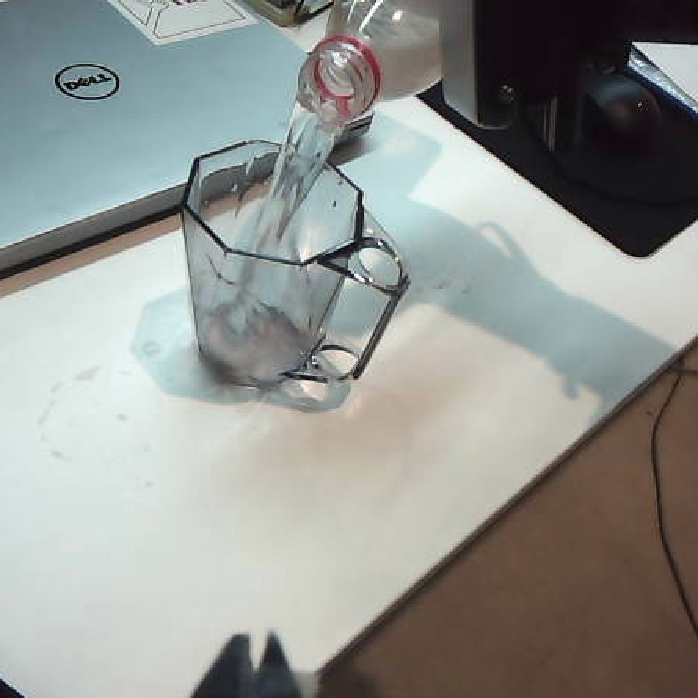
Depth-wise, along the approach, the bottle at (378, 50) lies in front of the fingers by 26.4 cm.
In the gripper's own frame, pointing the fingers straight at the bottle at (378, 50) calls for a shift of 3.0 cm to the right and 5.4 cm up.
